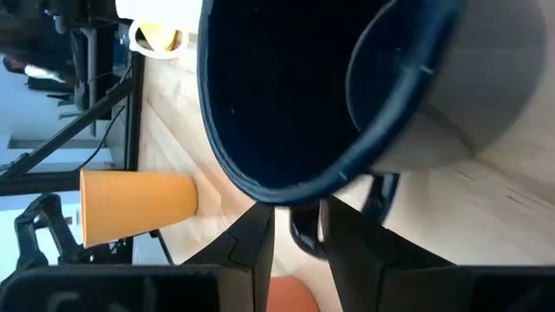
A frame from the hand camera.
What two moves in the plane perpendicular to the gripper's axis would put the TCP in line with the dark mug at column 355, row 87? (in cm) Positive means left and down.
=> [-3.0, -4.0]
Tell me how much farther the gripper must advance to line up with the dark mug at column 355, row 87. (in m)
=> 0.047
